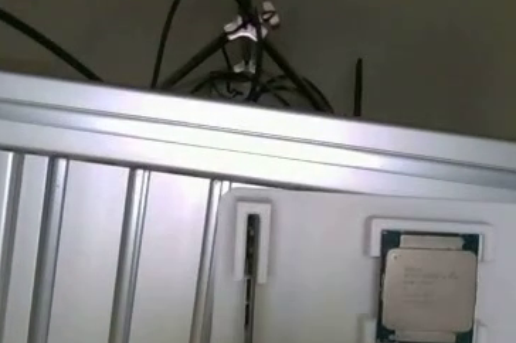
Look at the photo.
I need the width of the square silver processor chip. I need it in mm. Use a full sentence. The square silver processor chip measures 42 mm across.
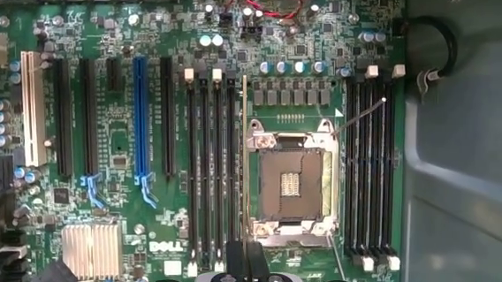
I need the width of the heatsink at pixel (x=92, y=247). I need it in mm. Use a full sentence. The heatsink at pixel (x=92, y=247) measures 48 mm across.
